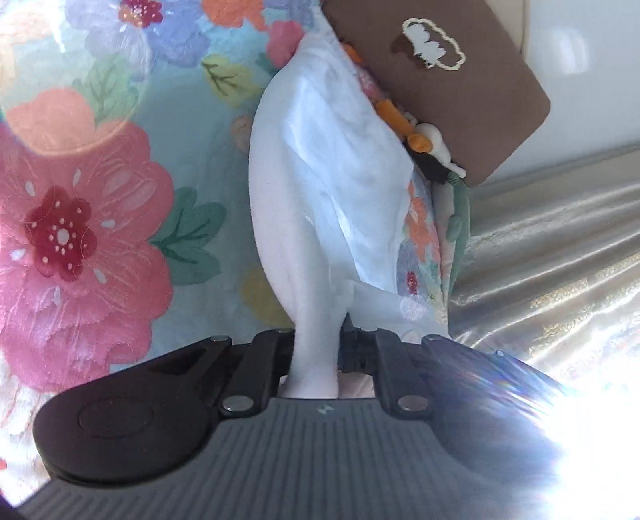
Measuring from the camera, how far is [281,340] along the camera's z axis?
101 mm

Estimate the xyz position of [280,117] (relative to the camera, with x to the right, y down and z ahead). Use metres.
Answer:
(-0.033, -0.099, 0.212)

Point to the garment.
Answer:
(320, 192)

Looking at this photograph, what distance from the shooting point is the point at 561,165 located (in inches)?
36.18

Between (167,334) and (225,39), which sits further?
(225,39)

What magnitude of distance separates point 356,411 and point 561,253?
112.2cm

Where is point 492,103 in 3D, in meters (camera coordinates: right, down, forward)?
(0.413, -0.350, 0.583)

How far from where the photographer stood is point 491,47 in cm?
48.5

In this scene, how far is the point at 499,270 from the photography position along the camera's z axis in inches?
36.93

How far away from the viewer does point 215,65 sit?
0.235 m

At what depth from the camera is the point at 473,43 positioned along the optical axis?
474 millimetres

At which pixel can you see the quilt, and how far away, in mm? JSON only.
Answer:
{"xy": [100, 200], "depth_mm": 137}

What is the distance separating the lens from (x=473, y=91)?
558 mm

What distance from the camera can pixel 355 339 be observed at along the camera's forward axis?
4.21 inches

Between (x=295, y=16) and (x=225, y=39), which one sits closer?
(x=225, y=39)

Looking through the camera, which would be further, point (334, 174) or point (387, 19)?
point (387, 19)

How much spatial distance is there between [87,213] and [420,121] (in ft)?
2.331

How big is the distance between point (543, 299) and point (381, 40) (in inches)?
34.62

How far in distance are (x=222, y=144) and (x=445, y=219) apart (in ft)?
2.145
